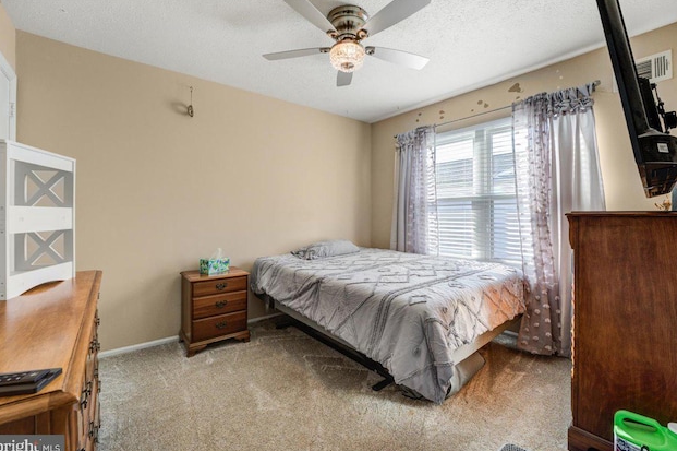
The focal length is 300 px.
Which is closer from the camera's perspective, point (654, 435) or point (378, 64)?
point (654, 435)

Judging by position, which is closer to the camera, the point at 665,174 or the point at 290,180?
the point at 665,174

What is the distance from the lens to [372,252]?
366cm

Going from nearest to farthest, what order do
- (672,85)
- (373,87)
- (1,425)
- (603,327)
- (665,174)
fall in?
(1,425) → (665,174) → (603,327) → (672,85) → (373,87)

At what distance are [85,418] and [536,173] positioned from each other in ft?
10.5

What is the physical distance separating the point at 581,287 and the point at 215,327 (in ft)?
8.51

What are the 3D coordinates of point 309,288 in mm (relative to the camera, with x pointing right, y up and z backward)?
(-243, -518, -2489)

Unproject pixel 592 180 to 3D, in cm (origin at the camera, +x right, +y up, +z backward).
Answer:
(198, 35, -238)

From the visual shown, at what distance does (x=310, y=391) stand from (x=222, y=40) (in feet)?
8.58

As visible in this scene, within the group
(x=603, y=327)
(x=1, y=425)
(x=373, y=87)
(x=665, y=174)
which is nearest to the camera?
(x=1, y=425)

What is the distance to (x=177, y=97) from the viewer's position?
9.31 ft

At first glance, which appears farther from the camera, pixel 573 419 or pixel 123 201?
pixel 123 201

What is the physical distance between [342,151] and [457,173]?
151cm

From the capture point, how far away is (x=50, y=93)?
2305 mm

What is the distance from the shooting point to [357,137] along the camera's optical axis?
427 cm

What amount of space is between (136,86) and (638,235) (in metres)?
3.54

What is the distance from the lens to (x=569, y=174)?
2492 millimetres

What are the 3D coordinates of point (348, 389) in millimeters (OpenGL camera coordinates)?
(64, -1097, -2035)

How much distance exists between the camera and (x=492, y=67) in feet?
8.95

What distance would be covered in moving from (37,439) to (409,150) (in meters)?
3.71

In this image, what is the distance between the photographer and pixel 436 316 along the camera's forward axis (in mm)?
1722

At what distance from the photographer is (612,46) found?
1086 millimetres

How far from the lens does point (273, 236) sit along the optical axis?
3478mm
